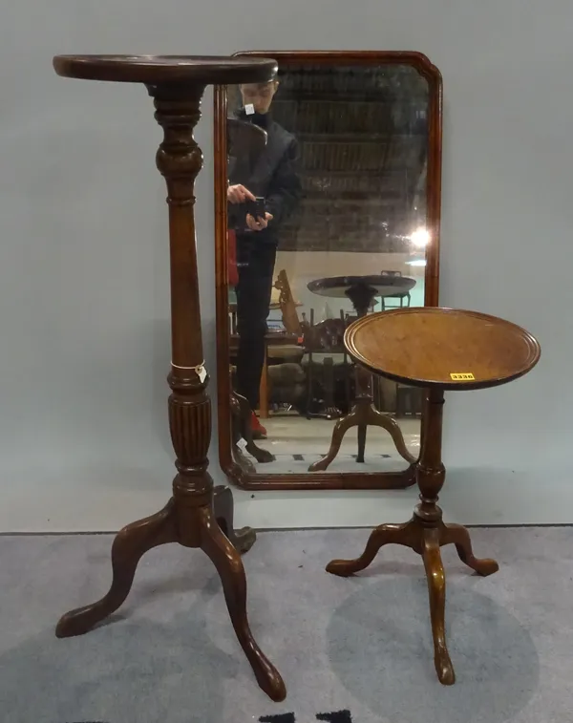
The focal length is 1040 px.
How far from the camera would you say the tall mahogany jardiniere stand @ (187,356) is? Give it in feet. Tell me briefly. 5.0 feet or so.
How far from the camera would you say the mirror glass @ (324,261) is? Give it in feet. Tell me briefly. 6.2 feet or so.
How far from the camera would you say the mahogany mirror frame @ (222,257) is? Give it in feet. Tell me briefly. 6.2 feet or so.
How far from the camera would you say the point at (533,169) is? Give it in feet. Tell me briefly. 6.3 feet or so.
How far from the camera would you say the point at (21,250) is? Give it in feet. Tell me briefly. 6.3 feet or so.
